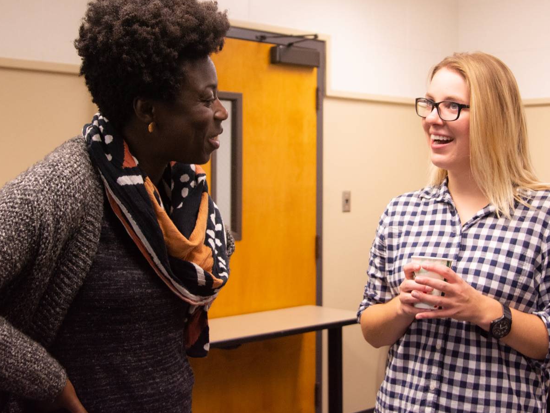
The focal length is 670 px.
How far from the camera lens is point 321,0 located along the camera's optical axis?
3764 mm

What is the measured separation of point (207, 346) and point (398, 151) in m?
3.07

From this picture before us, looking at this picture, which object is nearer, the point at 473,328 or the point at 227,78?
the point at 473,328

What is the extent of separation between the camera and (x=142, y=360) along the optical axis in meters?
1.11

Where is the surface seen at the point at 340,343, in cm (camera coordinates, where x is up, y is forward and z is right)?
(-73, 358, 35)

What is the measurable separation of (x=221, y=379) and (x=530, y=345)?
227 centimetres

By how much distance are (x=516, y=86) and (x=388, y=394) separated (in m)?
0.70

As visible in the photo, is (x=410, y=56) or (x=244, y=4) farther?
(x=410, y=56)

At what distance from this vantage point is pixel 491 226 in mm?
1367

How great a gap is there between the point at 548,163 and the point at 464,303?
10.9ft

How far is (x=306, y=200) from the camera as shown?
3677mm

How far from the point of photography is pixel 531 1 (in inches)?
168

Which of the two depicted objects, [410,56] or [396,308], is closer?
[396,308]

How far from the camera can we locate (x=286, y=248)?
3594 mm

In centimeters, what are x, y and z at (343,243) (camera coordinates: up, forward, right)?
(-21, 392, 40)

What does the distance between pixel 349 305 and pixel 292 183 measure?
2.87 ft

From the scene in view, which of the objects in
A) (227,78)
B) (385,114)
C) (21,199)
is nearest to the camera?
(21,199)

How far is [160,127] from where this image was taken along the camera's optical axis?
44.9 inches

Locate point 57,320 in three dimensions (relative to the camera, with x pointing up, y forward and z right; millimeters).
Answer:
(-173, 1018, -331)

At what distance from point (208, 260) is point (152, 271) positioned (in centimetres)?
14

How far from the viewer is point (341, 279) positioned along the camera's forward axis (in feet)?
12.8

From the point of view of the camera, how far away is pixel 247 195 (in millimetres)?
3394

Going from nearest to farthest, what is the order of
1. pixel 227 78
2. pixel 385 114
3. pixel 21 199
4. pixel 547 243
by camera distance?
1. pixel 21 199
2. pixel 547 243
3. pixel 227 78
4. pixel 385 114
